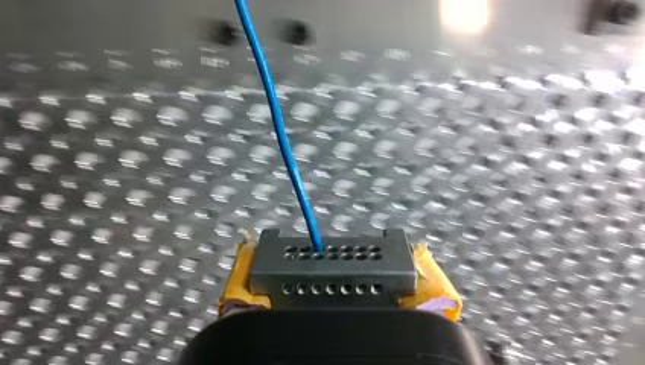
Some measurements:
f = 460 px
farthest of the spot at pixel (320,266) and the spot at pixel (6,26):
The spot at pixel (6,26)
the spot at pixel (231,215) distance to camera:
23.2cm
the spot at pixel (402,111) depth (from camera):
21.7cm
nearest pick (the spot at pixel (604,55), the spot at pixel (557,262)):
The spot at pixel (604,55)
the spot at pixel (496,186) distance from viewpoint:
23.7cm
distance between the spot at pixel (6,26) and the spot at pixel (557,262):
29.3cm
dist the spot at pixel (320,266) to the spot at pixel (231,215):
12.5cm
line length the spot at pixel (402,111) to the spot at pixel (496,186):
6.6cm
